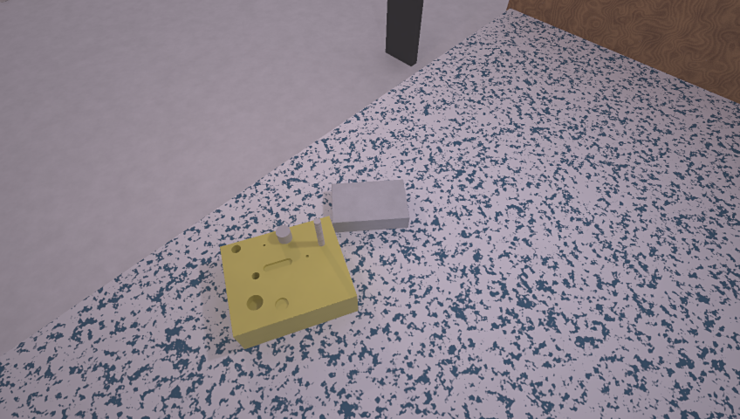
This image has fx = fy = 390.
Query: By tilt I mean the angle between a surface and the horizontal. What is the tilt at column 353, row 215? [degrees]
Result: 0°.
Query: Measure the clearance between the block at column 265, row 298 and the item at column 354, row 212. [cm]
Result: 0.5cm.
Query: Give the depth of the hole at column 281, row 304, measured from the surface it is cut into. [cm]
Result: 0.5cm.
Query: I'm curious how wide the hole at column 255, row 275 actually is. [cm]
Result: 1.3cm.
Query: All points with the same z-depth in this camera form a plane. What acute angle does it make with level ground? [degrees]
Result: 35°.
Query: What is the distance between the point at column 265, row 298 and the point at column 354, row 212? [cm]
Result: 22.8cm.
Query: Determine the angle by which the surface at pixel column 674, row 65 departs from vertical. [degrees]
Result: 0°.
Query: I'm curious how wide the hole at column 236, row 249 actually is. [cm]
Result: 1.6cm.
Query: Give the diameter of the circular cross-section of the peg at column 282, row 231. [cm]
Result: 2.4cm.
